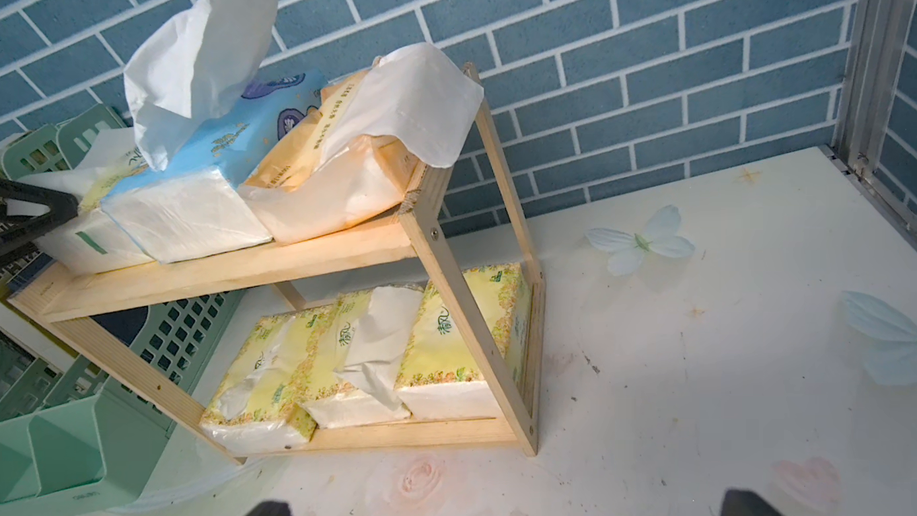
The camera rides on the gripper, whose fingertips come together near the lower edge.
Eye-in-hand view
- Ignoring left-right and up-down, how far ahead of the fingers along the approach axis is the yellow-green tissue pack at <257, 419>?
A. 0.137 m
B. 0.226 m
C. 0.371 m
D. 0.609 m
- B. 0.226 m
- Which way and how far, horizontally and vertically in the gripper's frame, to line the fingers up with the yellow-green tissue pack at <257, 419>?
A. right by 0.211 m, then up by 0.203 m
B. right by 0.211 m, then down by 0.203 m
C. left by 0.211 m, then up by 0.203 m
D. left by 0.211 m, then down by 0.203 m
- D. left by 0.211 m, then down by 0.203 m
